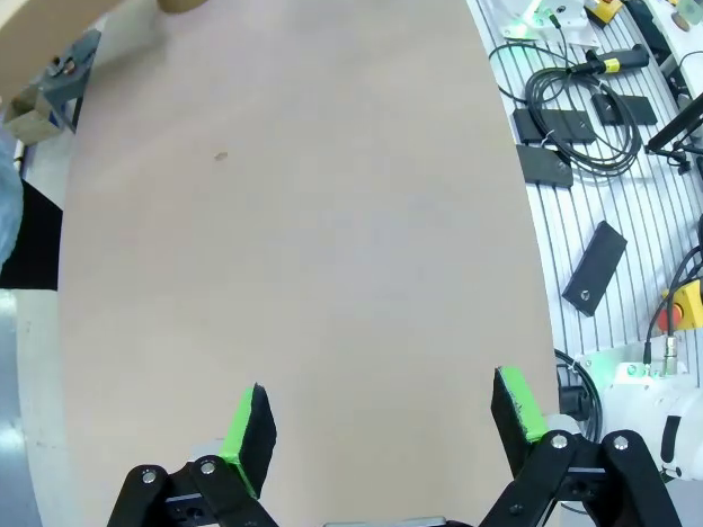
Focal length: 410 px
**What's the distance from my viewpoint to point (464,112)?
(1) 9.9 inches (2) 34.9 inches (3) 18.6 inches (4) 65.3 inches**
3

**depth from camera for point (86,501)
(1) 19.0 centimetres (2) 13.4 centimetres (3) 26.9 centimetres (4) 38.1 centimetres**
4

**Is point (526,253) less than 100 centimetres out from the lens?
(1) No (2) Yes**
2

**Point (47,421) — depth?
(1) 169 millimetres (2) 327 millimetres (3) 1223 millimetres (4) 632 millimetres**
3

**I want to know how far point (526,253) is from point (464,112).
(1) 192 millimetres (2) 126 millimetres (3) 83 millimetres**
1

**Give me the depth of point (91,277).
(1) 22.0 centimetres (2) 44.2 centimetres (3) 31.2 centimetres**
2

